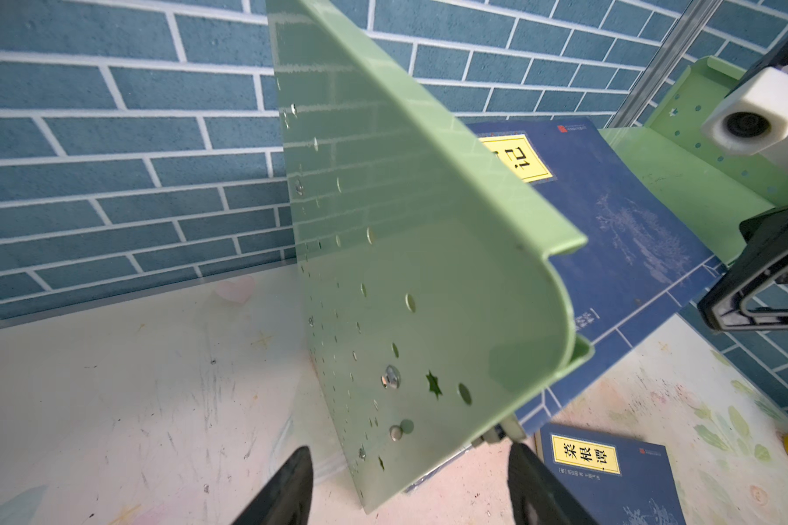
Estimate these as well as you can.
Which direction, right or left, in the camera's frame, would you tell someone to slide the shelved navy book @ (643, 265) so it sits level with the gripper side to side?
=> Left.
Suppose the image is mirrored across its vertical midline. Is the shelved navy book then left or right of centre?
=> Left.
